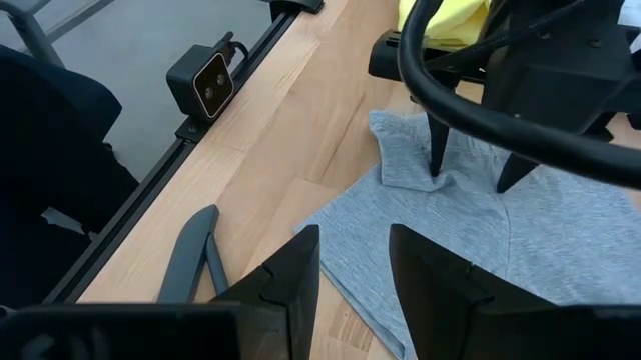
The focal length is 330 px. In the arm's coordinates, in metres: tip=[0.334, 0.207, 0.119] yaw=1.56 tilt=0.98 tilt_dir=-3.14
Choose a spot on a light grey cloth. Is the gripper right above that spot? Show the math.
Light grey cloth: pixel (548, 234)
Spot straight below the gripper: (341, 319)
Offset right in the picture: about 0.158 m
Offset up in the picture: about 0.061 m
Picture right, in the arm's axes = (cos(yaw), sin(yaw)) = (cos(1.56), sin(1.56)) = (0.011, 1.000)
Picture up, in the arm's axes = (-sin(yaw), cos(yaw)) = (-1.000, 0.011)
Move = offset right * picture right + offset up * picture up = 0.158 * (0.011, 1.000) + 0.061 * (-1.000, 0.011) = (-0.059, 0.159) m
Goal = tip + move = (0.334, 0.207) + (-0.059, 0.159) = (0.275, 0.366) m
Distance to move = sqrt((-0.059)^2 + 0.159^2) = 0.170 m
Lined up (within 0.02 m)? 0.170 >= 0.02, so no
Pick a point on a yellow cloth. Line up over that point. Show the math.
Yellow cloth: pixel (455, 26)
Spot straight below the gripper: (341, 319)
Offset right in the picture: about 0.115 m
Offset up in the picture: about 0.253 m
Picture right, in the arm's axes = (cos(yaw), sin(yaw)) = (cos(1.56), sin(1.56)) = (0.011, 1.000)
Picture up, in the arm's axes = (-sin(yaw), cos(yaw)) = (-1.000, 0.011)
Move = offset right * picture right + offset up * picture up = 0.115 * (0.011, 1.000) + 0.253 * (-1.000, 0.011) = (-0.252, 0.118) m
Goal = tip + move = (0.334, 0.207) + (-0.252, 0.118) = (0.082, 0.325) m
Distance to move = sqrt((-0.252)^2 + 0.118^2) = 0.278 m
Already lined up (within 0.02 m)? 0.278 >= 0.02, so no
